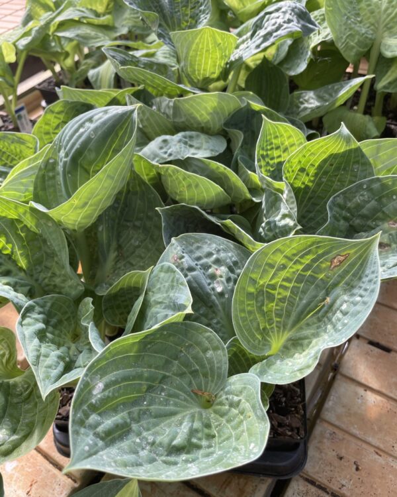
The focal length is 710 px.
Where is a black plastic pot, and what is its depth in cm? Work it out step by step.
Pixel: (264, 465)
Edge pixels: (54, 439), (306, 455)
Size in the image = sqrt((306 - 54)^2 + (455 - 439)^2) = 253 px
Real size: about 17.8 cm
Distance = focal length * real size / size in the image = 710 * 17.8 / 253 = 50.0 cm
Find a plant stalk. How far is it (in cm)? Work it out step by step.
Pixel: (370, 71)
Edge pixels: (359, 113), (378, 40)
Size in the image = sqrt((378 - 359)^2 + (113 - 40)^2) = 75 px
Real size: about 7.3 cm
Distance = focal length * real size / size in the image = 710 * 7.3 / 75 = 69.1 cm
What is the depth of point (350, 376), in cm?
60.9
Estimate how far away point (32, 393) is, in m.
0.474
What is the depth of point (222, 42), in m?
0.579
